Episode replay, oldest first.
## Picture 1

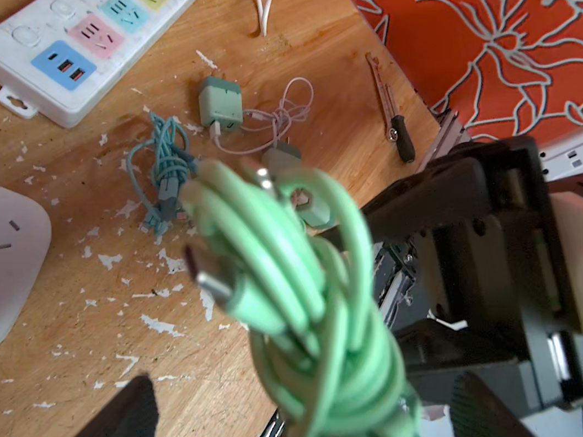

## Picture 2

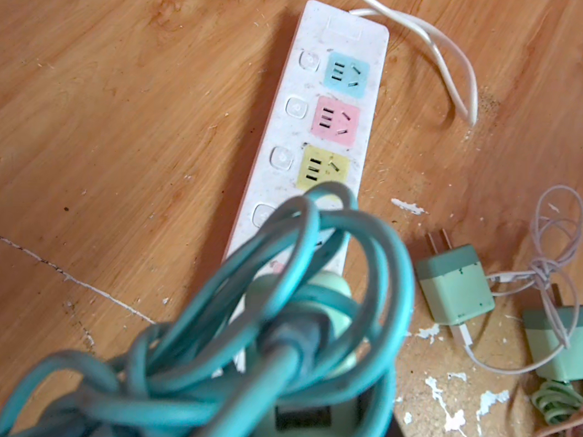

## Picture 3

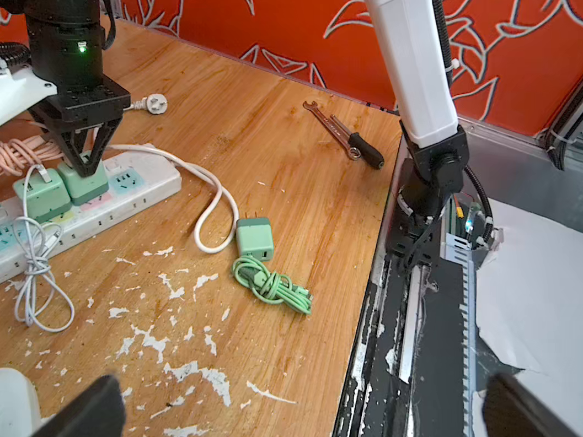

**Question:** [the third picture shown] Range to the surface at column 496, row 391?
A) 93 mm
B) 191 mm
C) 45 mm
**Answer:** A) 93 mm

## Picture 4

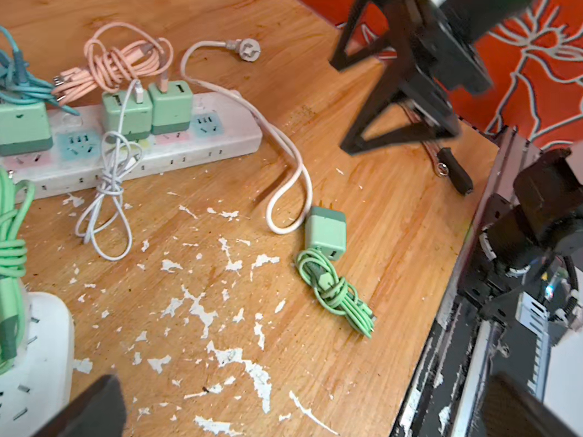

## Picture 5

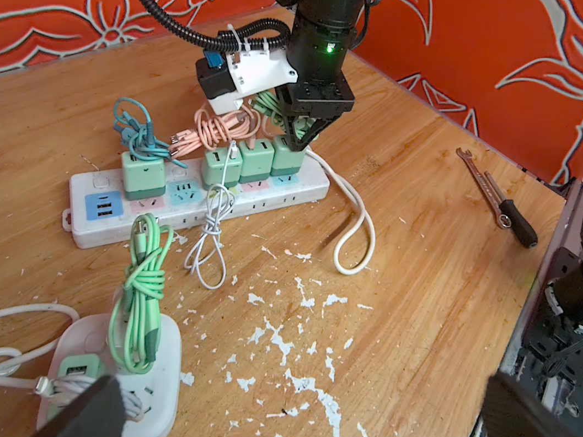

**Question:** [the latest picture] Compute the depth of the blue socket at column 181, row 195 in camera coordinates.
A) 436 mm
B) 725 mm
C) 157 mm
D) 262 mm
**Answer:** A) 436 mm

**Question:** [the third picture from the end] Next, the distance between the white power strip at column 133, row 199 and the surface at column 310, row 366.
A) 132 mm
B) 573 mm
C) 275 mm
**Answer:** C) 275 mm

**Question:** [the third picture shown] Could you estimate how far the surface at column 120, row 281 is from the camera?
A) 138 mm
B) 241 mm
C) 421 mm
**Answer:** C) 421 mm

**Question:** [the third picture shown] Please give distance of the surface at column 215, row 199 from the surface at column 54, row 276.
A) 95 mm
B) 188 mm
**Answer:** B) 188 mm

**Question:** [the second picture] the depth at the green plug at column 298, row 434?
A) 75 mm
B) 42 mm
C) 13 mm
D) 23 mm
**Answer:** A) 75 mm

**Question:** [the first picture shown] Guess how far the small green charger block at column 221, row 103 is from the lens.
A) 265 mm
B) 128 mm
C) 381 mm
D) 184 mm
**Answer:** C) 381 mm

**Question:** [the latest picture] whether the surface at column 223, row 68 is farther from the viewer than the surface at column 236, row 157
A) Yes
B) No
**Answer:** B) No

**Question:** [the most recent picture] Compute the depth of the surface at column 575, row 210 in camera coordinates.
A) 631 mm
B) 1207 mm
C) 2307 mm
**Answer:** A) 631 mm

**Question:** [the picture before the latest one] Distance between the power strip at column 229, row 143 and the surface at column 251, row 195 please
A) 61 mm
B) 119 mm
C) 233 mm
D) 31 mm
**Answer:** A) 61 mm

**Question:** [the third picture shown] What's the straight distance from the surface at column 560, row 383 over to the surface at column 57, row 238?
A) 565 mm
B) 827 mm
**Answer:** A) 565 mm

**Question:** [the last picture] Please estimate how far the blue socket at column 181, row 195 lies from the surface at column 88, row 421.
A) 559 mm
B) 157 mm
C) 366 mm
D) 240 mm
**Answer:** C) 366 mm

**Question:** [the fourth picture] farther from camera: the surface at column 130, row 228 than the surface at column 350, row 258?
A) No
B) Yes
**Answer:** A) No

